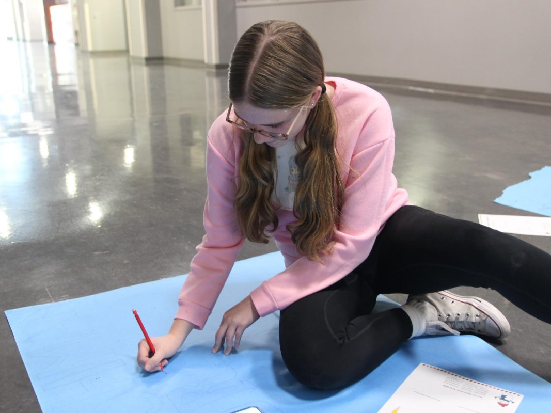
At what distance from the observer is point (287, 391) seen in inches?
39.5

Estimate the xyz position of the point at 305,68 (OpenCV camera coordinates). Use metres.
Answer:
(0.05, -0.23, 0.87)

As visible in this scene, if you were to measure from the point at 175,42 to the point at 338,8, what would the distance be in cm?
398

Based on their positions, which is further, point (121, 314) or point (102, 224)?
point (102, 224)

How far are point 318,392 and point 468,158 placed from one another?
1.97 meters

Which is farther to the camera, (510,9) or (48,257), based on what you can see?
(510,9)

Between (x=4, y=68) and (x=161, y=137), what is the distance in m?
5.54

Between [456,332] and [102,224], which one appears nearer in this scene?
[456,332]

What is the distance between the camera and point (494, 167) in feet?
8.10

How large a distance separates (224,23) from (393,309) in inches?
269

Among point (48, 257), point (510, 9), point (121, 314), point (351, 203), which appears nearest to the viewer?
point (351, 203)

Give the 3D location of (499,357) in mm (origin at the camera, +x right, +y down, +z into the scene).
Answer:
(463, 313, 1094)

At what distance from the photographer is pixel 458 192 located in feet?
6.94

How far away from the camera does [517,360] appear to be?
3.64ft

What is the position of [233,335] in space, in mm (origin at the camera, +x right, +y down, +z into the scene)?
(-84, 257, 1046)

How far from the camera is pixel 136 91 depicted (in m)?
5.14

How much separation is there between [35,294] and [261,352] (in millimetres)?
654

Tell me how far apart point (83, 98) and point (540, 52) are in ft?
12.6

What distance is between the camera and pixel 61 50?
1230 cm

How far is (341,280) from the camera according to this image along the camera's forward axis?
1070 mm

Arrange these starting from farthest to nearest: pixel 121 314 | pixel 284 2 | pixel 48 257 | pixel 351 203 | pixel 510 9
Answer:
pixel 284 2 > pixel 510 9 > pixel 48 257 > pixel 121 314 > pixel 351 203

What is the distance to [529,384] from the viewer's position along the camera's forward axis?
101 centimetres

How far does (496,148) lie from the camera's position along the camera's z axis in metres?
2.83
